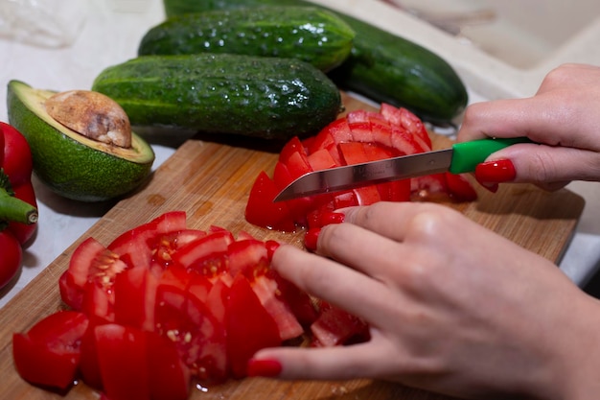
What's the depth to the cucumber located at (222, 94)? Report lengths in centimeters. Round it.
54 cm
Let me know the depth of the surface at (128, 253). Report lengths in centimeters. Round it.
48 cm
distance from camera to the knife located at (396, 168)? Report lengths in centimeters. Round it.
51 cm
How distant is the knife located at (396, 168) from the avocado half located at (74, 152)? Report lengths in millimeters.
173 mm
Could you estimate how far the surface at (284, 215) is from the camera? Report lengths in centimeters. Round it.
51 cm
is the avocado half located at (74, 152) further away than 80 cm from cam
no
